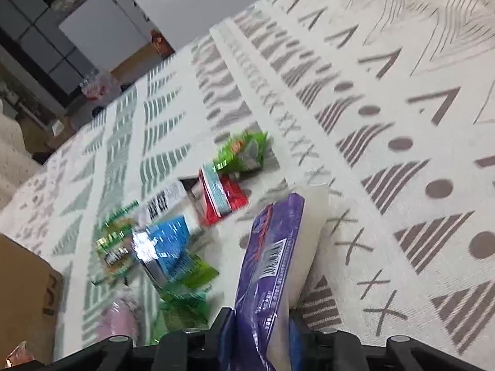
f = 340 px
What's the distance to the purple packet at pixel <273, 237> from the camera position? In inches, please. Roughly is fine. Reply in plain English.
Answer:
About 6in.
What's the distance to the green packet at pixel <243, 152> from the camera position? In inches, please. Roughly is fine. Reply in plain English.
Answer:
About 10in.
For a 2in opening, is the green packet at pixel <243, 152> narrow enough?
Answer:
Yep
